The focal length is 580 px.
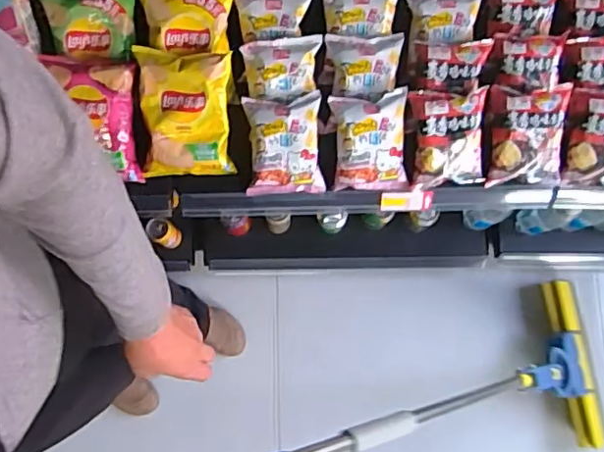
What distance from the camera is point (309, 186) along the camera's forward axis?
1.01 metres

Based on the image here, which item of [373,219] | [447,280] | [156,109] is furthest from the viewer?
[447,280]

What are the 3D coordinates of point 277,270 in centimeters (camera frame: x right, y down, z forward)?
(-5.7, 10.1, 131.9)

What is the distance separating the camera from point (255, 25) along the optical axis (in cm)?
98.2

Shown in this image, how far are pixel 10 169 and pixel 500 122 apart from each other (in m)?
0.84

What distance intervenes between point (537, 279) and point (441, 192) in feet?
1.56

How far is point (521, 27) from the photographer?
99.7cm

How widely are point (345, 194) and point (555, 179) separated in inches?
14.54

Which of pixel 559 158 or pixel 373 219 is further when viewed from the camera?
pixel 373 219

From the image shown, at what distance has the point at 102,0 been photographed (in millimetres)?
945

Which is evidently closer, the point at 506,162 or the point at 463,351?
the point at 506,162

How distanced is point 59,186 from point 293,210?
66.9cm

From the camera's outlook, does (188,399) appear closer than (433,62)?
No

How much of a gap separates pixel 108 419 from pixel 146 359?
0.85 metres

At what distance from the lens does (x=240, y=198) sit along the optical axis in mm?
1021

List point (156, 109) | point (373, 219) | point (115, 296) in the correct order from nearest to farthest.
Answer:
point (115, 296) < point (156, 109) < point (373, 219)

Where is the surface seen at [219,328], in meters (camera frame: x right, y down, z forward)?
(-0.189, 0.236, 1.313)

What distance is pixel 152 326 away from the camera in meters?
0.55

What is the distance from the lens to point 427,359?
1.33 metres

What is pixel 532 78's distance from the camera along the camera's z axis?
99.1 cm

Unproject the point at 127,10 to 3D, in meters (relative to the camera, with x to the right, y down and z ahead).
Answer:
(-0.291, -0.360, 0.950)

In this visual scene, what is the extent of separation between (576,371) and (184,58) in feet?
3.37

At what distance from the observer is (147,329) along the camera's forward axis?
1.790 feet
